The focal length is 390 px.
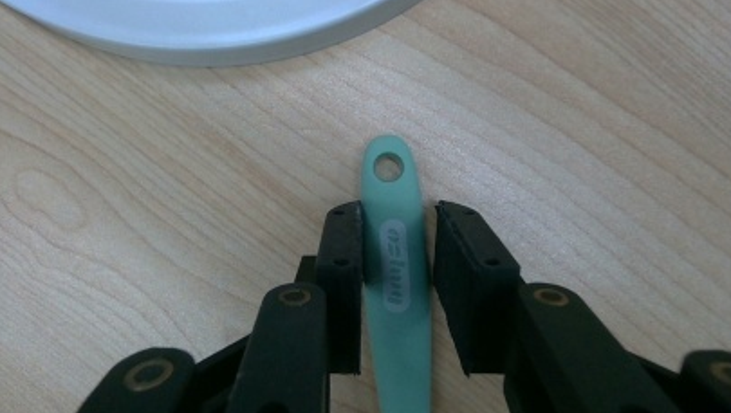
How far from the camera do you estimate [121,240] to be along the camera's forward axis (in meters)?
0.115

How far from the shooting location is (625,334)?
110mm

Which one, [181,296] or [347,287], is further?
[181,296]

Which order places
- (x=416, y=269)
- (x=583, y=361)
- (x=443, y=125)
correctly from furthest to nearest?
(x=443, y=125) → (x=416, y=269) → (x=583, y=361)

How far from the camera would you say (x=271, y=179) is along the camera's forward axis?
4.45 inches

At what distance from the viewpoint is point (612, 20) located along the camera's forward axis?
0.107 meters

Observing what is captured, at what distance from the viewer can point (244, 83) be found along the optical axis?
0.369 feet

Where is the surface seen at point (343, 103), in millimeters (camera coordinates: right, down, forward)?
(-6, -29, 111)

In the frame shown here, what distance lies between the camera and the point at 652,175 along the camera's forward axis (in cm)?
10.8

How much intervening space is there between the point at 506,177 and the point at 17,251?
0.145 metres

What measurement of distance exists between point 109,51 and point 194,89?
2.6cm

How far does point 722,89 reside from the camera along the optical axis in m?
0.107

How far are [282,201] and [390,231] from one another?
39 mm

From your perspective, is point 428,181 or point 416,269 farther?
point 428,181

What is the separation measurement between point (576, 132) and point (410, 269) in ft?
0.207

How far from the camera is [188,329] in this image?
11.5 cm

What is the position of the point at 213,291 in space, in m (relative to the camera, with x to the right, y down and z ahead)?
(-0.044, 0.025, 0.115)

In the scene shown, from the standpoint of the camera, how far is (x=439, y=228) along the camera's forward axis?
0.290 feet

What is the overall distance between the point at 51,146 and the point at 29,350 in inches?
2.42

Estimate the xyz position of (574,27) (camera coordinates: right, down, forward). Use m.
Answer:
(0.058, -0.049, 0.108)

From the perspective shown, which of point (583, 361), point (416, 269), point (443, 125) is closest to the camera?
point (583, 361)

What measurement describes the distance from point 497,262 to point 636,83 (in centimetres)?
7.7

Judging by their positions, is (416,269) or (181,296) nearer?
(416,269)
